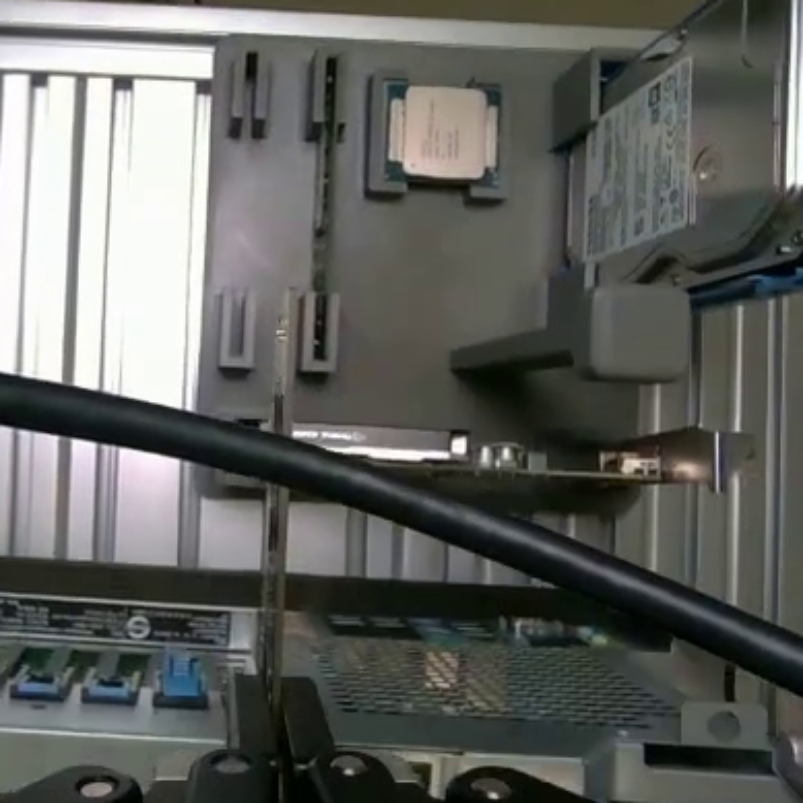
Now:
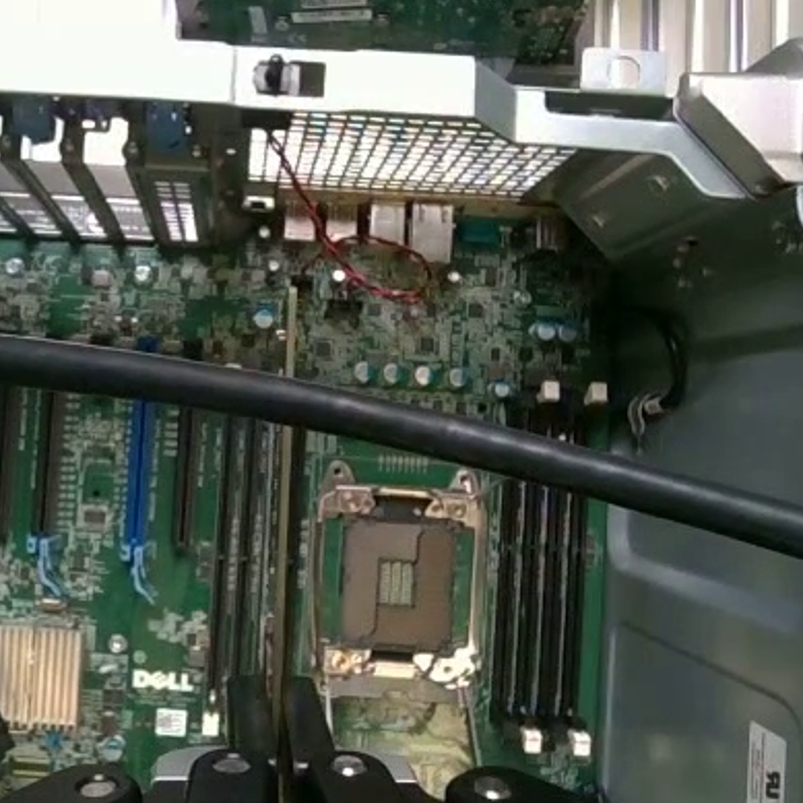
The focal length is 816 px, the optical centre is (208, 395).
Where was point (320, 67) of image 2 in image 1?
[424, 770]
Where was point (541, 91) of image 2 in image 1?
[639, 746]
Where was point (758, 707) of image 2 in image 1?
out of view
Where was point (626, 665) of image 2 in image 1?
out of view
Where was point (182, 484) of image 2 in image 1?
out of view
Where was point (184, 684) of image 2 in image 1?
out of view
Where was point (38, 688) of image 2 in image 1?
out of view
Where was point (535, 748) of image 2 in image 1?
out of view
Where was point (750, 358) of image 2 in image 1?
out of view
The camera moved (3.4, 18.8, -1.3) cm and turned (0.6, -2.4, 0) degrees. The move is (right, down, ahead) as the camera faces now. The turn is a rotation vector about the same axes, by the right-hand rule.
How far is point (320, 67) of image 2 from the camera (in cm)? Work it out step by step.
Same point in image 1: (424, 770)
Lens distortion: small
Without the rotation = (424, 770) rotated by (-0.6, 2.4, 0) degrees = (462, 785)
Disparity in y = 785 − 67 = 718 px
Pixels from centre = 785 − 395 = 390 px
Depth = (focal length × move down − pixels from centre × move ahead) ÷ disparity = (816 × 18.8 − 390 × (-1.3)) ÷ 718 = (15340.8 − (-507)) ÷ 718 = 15847.8 ÷ 718 = 22.1 cm
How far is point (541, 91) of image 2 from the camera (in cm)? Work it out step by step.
Same point in image 1: (639, 746)
Lens distortion: small
Without the rotation = (639, 746) rotated by (-0.6, 2.4, 0) degrees = (686, 765)
Disparity in y = 765 − 91 = 674 px
Pixels from centre = 765 − 395 = 370 px
Depth = (focal length × move down − pixels from centre × move ahead) ÷ disparity = (816 × 18.8 − 370 × (-1.3)) ÷ 674 = (15340.8 − (-481)) ÷ 674 = 15821.8 ÷ 674 = 23.5 cm
